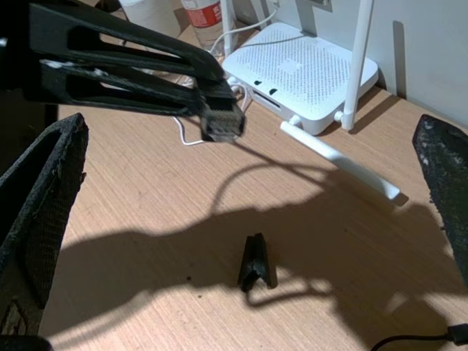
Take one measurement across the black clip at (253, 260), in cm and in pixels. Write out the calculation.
Physical span ≈ 4.6 cm
Edge pixels: (249, 235), (257, 281)
Span in the image = sqrt((257 - 249)^2 + (281 - 235)^2) = 47 px
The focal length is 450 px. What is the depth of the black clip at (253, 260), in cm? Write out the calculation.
Depth = focal length * physical span / span in the image = 450 * 4.6 / 47 = 44.0 cm
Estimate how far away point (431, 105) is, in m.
0.525
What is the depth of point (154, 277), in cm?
49.1
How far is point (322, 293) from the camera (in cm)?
41.8
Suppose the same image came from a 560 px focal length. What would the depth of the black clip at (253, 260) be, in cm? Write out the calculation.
Depth = focal length * physical span / span in the image = 560 * 4.6 / 47 = 54.8 cm
